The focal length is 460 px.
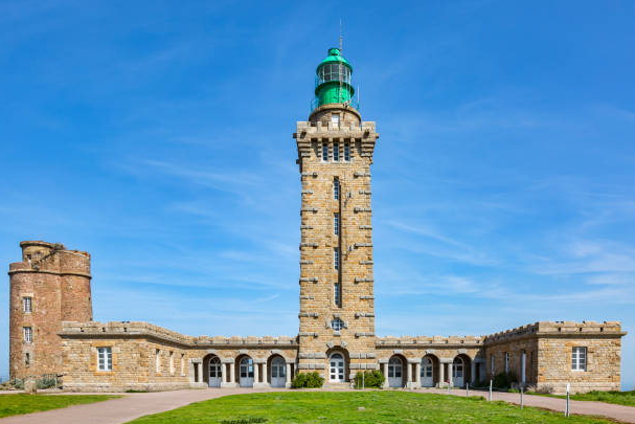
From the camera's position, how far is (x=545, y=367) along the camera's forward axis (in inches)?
1084

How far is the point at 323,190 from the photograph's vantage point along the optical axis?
38.4 metres

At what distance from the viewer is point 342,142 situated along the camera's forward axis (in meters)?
38.9

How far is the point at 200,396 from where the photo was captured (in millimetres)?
26422

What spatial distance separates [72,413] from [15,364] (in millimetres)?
26813

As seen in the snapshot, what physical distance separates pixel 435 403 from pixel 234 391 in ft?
55.3

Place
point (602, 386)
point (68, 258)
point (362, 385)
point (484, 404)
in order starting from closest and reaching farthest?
1. point (484, 404)
2. point (602, 386)
3. point (362, 385)
4. point (68, 258)

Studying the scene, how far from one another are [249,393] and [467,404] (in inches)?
574

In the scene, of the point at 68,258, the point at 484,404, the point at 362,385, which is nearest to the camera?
the point at 484,404

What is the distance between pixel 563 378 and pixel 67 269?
1561 inches

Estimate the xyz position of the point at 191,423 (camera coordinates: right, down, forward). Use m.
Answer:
(-3.82, 6.43, 14.07)

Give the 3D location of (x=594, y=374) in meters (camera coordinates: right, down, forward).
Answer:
(16.64, 9.72, 27.74)

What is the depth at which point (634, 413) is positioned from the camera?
58.2ft

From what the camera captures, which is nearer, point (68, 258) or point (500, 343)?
point (500, 343)

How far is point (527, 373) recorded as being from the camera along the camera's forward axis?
1154 inches

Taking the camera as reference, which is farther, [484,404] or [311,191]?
[311,191]

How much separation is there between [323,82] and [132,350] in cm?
2679

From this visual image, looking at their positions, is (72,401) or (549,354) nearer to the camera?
(72,401)

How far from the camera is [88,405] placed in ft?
65.5

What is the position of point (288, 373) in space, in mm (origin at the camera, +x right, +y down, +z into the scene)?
(-2339, 12874, 36956)

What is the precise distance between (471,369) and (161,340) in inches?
981

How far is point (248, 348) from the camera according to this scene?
38.0m

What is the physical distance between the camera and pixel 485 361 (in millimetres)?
38004
